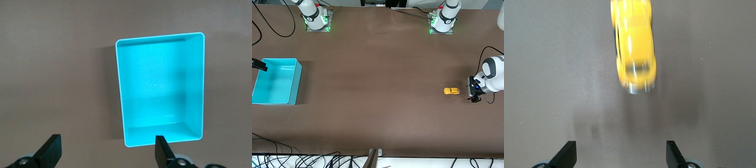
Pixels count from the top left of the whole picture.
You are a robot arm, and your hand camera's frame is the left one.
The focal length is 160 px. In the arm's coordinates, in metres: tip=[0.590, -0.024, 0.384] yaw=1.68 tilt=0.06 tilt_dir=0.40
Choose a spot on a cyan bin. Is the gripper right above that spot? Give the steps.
Cyan bin: pixel (120, 88)
Spot straight below the gripper: (114, 78)
Gap right in the image ≈ 0.020 m
Gap up in the image ≈ -0.018 m
Image right, in the arm's axes = (cos(yaw), sin(yaw)) = (cos(1.68), sin(1.68)) = (-0.109, 0.994)
Image up, in the arm's axes = (-sin(yaw), cos(yaw)) = (-0.994, -0.109)
Move = gap right × image right + gap up × image up = 0.020 × (-0.109, 0.994) + (-0.018) × (-0.994, -0.109) = (0.016, 0.022) m
Goal = tip + move = (0.590, -0.024) + (0.016, 0.022) = (0.606, -0.002) m
Length of the move = √(0.016² + 0.022²) = 0.027 m
Lined up (within 0.02 m)? 0.027 ≥ 0.02, so no
